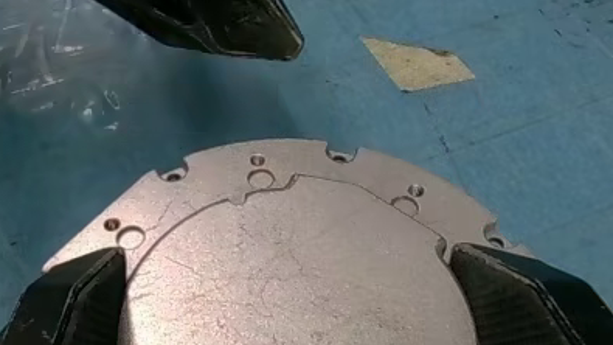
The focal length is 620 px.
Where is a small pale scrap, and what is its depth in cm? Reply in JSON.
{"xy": [415, 67], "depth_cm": 18.9}
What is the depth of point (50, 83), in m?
0.193
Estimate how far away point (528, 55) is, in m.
0.190
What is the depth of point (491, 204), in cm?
15.8
